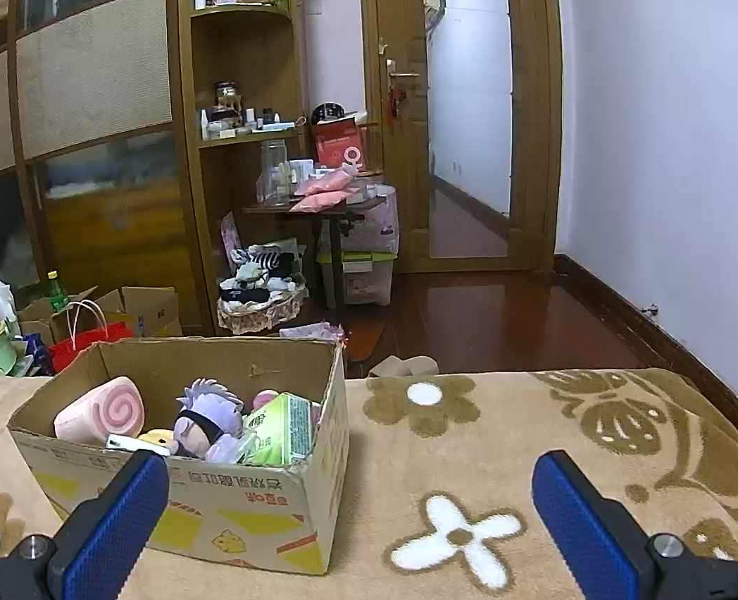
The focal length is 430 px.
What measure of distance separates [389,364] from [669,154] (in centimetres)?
119.1

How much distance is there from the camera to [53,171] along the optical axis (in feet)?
4.101

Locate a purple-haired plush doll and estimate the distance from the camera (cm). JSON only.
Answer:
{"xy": [205, 418], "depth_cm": 31.3}

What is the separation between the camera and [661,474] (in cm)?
29.8

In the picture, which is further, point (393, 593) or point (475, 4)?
point (475, 4)

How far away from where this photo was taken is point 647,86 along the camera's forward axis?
1203 mm

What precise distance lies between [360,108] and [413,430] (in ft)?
5.417

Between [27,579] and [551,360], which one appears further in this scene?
[551,360]

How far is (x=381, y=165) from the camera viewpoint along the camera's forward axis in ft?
6.068

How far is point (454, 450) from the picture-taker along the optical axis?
360 millimetres

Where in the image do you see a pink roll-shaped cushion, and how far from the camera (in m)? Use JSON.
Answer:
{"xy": [103, 414], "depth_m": 0.291}

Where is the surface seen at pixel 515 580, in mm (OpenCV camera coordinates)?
(100, 184, 233)

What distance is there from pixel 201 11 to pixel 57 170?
0.783 meters

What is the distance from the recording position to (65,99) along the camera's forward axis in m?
1.090

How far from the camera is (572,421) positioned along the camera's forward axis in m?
0.382

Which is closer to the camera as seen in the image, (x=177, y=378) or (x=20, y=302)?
(x=177, y=378)

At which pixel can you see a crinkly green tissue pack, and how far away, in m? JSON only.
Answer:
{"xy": [283, 429], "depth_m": 0.255}

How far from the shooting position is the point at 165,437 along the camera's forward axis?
1.090 ft

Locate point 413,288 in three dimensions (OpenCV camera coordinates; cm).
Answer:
(19.6, -5.1, 194.0)

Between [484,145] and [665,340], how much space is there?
1.162 metres
